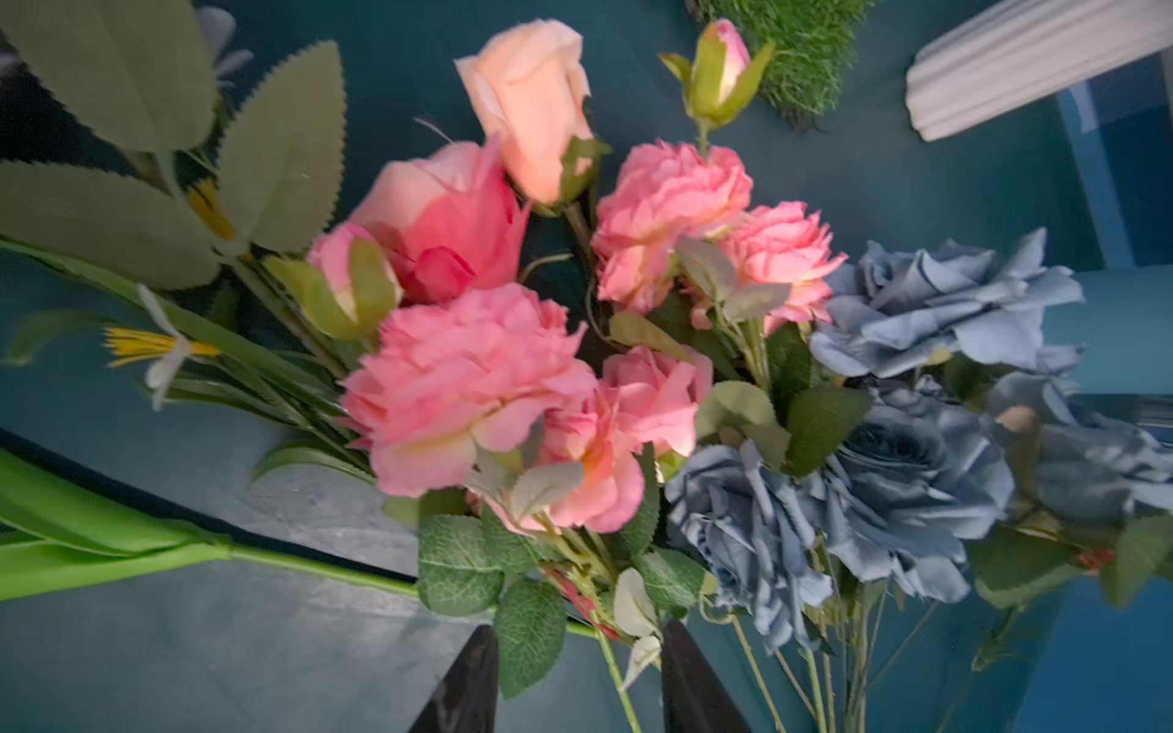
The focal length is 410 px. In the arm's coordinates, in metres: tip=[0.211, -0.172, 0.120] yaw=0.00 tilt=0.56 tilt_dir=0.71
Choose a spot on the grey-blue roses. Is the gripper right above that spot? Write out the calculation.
Grey-blue roses: pixel (906, 482)
Going straight down, the gripper lands at: (509, 528)
Offset right in the image ≈ 0.150 m
Offset up in the image ≈ 0.009 m
Image right, in the arm's axes = (cos(yaw), sin(yaw)) = (cos(0.00), sin(0.00)) = (1.000, 0.000)
Image up, in the arm's axes = (-sin(yaw), cos(yaw)) = (0.000, 1.000)
Move = offset right × image right + offset up × image up = 0.150 × (1.000, 0.000) + 0.009 × (0.000, 1.000) = (0.150, 0.009) m
Target = tip + move = (0.211, -0.172) + (0.150, 0.009) = (0.361, -0.163) m
Distance to move = √(0.150² + 0.009²) = 0.150 m
Lined up (within 0.02 m)? 0.150 ≥ 0.02, so no
